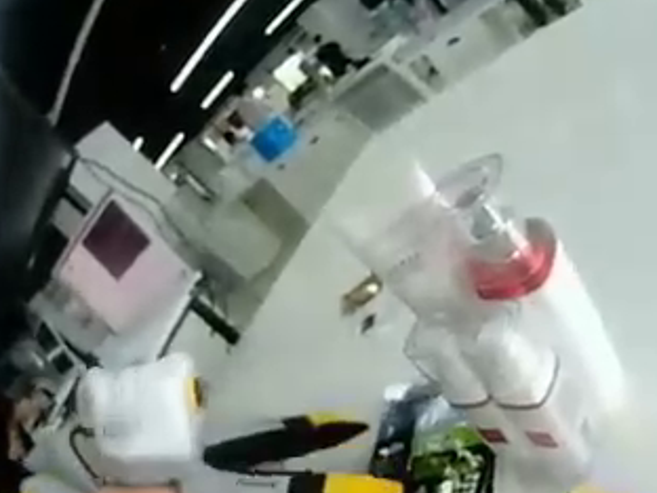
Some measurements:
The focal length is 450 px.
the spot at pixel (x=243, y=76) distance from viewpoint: 537.6 cm
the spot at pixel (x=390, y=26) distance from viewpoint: 515.6 cm
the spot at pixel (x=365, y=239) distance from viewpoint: 21.7 cm
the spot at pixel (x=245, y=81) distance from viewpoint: 538.0 cm
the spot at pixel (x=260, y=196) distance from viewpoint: 391.0 cm
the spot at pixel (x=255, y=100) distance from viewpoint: 532.8 cm
